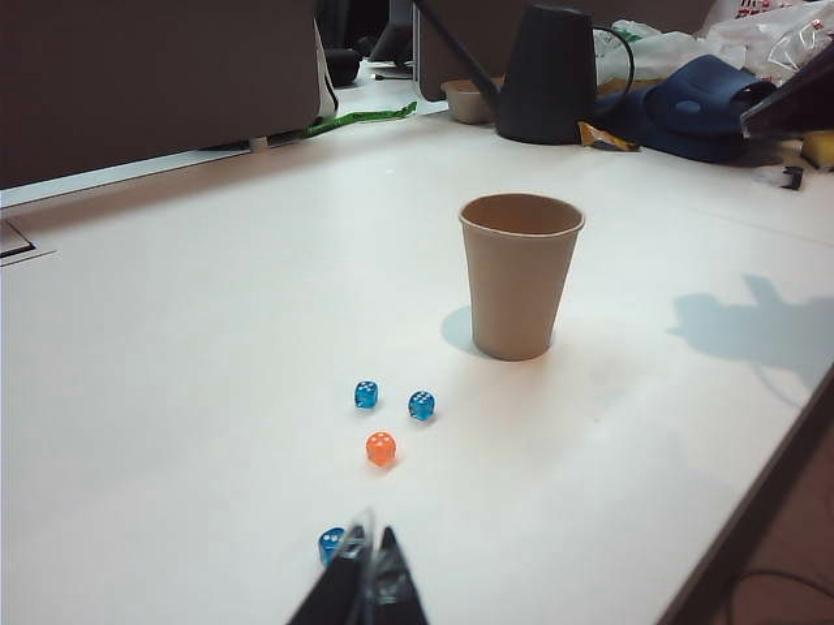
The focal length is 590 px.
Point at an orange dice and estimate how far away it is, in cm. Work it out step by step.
Location: (381, 445)
Edges: (381, 431), (381, 465)
Span in the image = 465 - 431 = 34 px
Real span: about 1.7 cm
Depth = focal length * real span / span in the image = 590 * 1.7 / 34 = 29.5 cm
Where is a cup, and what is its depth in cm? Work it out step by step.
Location: (511, 298)
Edges: (521, 194), (521, 360)
Span in the image = 360 - 194 = 166 px
Real span: about 11.1 cm
Depth = focal length * real span / span in the image = 590 * 11.1 / 166 = 39.5 cm
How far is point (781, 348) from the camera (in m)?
0.40
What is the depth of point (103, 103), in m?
0.64
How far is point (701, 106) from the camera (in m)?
0.76
